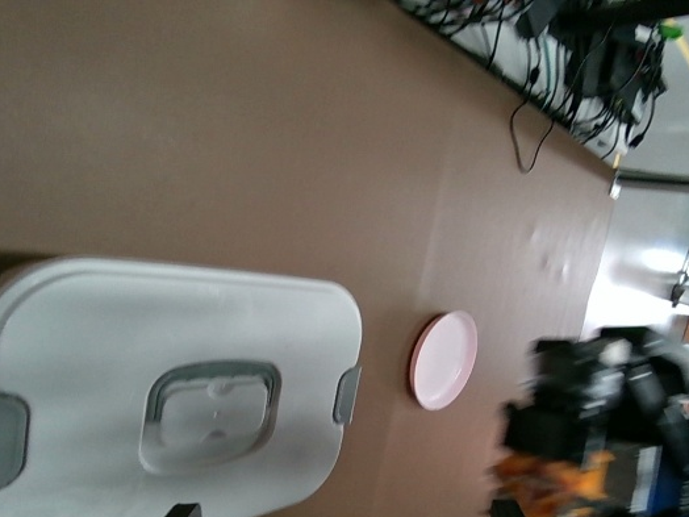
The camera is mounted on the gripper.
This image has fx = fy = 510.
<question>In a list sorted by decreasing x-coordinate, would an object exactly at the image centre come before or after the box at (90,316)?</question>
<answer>before</answer>
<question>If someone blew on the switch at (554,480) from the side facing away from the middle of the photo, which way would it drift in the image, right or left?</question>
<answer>left</answer>
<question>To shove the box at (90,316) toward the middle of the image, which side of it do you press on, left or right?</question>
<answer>left</answer>
